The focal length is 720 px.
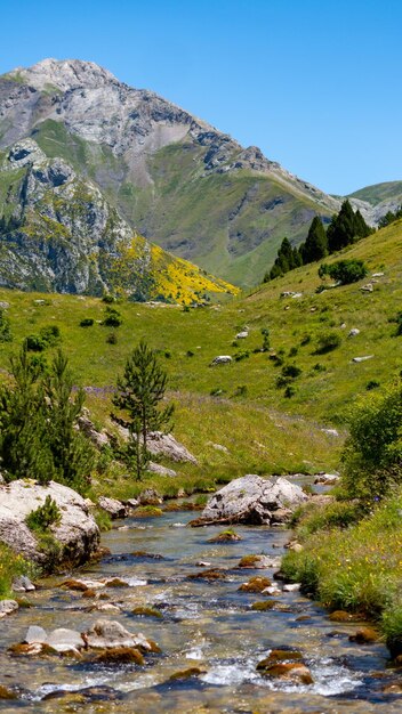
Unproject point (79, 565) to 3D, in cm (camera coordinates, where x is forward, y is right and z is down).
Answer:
(2456, -417, 714)

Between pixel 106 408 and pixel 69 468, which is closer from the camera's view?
pixel 69 468

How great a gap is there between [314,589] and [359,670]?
22.5 ft

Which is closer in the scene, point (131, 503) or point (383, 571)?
point (383, 571)

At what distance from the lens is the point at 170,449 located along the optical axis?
51031 mm

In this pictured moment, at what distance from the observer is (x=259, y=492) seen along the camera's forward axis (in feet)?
119

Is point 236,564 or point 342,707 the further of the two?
point 236,564

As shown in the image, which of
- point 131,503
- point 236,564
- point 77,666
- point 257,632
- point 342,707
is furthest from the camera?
point 131,503

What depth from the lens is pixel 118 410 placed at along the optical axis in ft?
177

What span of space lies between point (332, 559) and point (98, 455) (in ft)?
89.3

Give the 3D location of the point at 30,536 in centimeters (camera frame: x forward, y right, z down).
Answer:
(2288, -545, 574)

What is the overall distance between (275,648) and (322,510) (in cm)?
1385

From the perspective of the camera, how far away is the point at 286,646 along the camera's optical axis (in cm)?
1518

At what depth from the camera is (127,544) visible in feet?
94.7

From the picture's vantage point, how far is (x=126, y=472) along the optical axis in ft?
147

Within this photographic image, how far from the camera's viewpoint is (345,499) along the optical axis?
96.3 feet

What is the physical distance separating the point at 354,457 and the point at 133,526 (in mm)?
11800

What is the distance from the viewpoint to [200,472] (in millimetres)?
50312

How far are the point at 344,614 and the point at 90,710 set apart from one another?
25.1 ft

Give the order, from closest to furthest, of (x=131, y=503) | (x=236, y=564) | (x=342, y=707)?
1. (x=342, y=707)
2. (x=236, y=564)
3. (x=131, y=503)

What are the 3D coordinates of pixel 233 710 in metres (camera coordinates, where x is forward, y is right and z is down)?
(11.59, 0.53, 5.72)

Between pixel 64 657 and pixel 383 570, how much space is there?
7.52m

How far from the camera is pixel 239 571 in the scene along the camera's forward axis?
23719 millimetres
